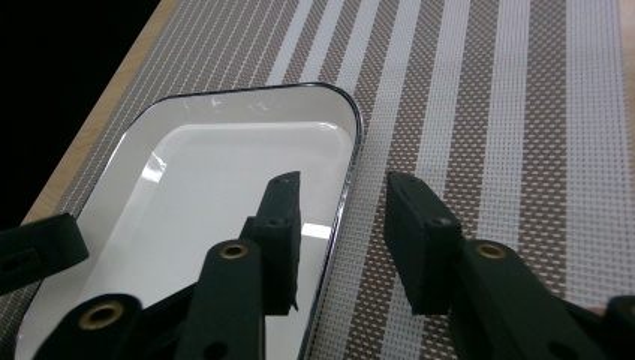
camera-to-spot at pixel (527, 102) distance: 11.2 cm
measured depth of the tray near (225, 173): 16.6 cm
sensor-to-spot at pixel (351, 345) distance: 10.4 cm
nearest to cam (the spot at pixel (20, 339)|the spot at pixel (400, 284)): the spot at pixel (400, 284)
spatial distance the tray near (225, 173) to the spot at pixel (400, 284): 10.2 cm
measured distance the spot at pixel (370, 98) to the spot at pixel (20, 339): 19.5 cm
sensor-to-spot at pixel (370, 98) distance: 14.5 cm
